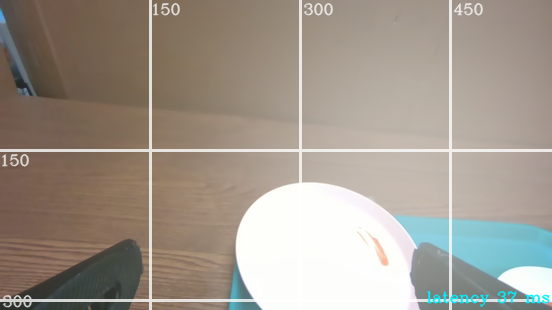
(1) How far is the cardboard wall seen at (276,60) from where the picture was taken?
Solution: approx. 54 cm
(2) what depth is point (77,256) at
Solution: approx. 27 cm
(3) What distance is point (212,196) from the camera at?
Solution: approx. 37 cm
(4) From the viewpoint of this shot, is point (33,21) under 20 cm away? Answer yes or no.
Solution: no
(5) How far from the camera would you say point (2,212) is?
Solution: approx. 31 cm
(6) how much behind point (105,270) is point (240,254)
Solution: approx. 19 cm
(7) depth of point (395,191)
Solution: approx. 42 cm
